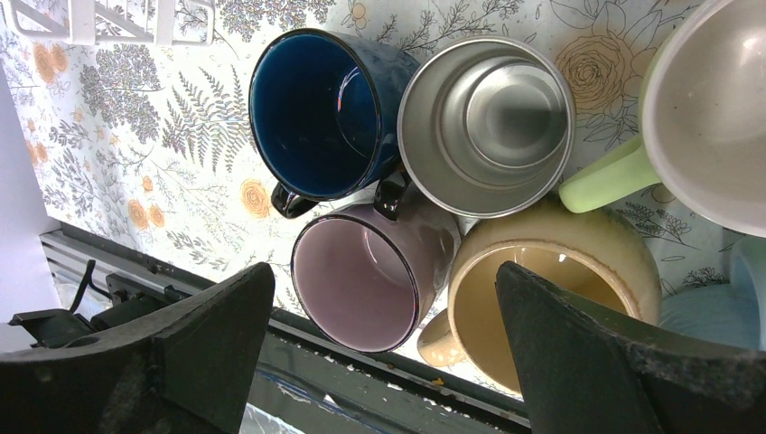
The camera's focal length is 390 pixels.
Q: Sideways distance, fingertips to the pale green handle at 621,172? Use centimetres. Use a full sentence.
A: Measured left/right from the fingertips, the pale green handle at 621,172 sits 8.9 cm right.
Q: I need to line up with the mauve mug at 370,262. How far sideways? Use centimetres. Use a full sentence.
A: The TCP must translate sideways to align with the mauve mug at 370,262, by 1.1 cm left.
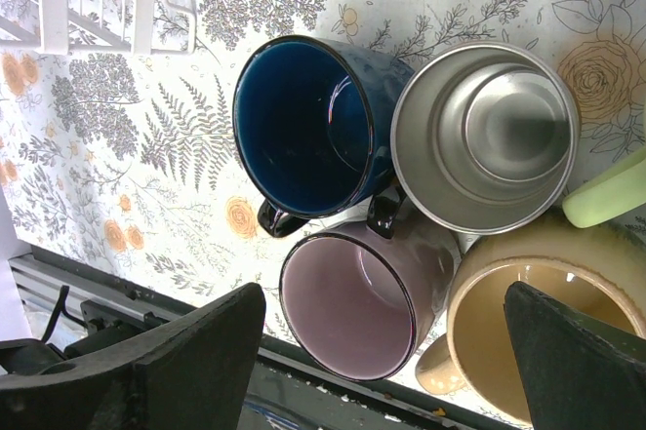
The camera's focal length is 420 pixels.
Q: Sideways distance, fingertips to the navy mug at 320,87? Use centimetres. Use a full sentence.
A: Measured left/right from the fingertips, the navy mug at 320,87 sits 4.1 cm left.
Q: I need to line up with the pale green handle at 627,185. How far sideways? Use centimetres. Use a full sentence.
A: The TCP must translate sideways to align with the pale green handle at 627,185, by 8.6 cm right.
